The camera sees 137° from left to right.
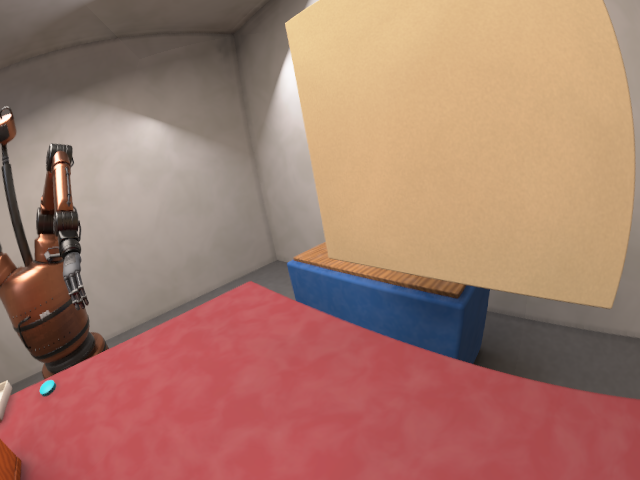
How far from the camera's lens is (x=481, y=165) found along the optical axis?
354 mm

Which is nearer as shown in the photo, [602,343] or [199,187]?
[602,343]

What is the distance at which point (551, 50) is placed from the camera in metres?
0.201

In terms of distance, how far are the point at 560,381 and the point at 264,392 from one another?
1313 millimetres

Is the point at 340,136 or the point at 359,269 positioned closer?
the point at 340,136

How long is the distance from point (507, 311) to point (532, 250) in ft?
4.287

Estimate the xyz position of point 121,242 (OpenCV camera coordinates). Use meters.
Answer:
(-1.653, 0.021, 1.803)

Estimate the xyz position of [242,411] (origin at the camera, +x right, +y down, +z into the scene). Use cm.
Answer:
(-9.4, 20.7, 26.8)

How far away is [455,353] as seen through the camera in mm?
747

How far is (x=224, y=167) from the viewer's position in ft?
7.897

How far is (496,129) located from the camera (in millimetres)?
315

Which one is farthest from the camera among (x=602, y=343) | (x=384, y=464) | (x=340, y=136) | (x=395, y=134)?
(x=602, y=343)

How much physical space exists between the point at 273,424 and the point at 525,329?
151.9 centimetres

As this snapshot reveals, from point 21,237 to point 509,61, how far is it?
5.117 feet

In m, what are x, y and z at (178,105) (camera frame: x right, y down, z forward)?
(-1.286, -1.223, 1.984)

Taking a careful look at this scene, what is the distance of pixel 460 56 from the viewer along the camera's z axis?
305 millimetres

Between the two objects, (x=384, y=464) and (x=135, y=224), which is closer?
(x=384, y=464)

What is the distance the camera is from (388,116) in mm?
439

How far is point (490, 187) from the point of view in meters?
0.355

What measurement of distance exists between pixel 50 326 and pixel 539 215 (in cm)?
141.6

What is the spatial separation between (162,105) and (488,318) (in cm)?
297.0

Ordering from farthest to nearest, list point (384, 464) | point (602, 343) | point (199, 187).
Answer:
point (199, 187) → point (602, 343) → point (384, 464)

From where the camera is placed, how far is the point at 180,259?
219.8cm
